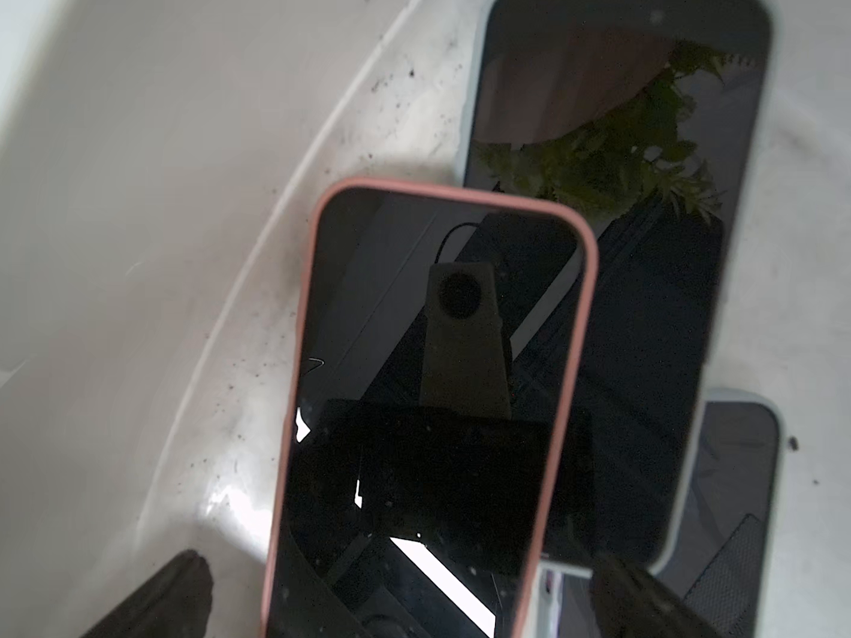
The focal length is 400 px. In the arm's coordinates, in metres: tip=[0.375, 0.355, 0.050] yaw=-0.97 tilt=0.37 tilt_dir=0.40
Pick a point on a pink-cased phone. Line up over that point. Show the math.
Pink-cased phone: at (429, 440)
Spot straight below the gripper: (398, 526)
Offset right in the picture ≈ 0.009 m
Offset up in the picture ≈ 0.023 m
Picture right, in the arm's axes = (cos(yaw), sin(yaw)) = (cos(-0.97), sin(-0.97)) = (0.565, -0.825)
Picture up, in the arm's axes = (-sin(yaw), cos(yaw)) = (0.825, 0.565)
Move = offset right · picture right + offset up · picture up = 0.009 · (0.565, -0.825) + 0.023 · (0.825, 0.565) = (0.024, 0.006) m
Target = tip + move = (0.375, 0.355) + (0.024, 0.006) = (0.399, 0.361) m
Length of the move = √(0.024² + 0.006²) = 0.025 m
Already lined up (within 0.02 m)? 0.025 ≥ 0.02, so no
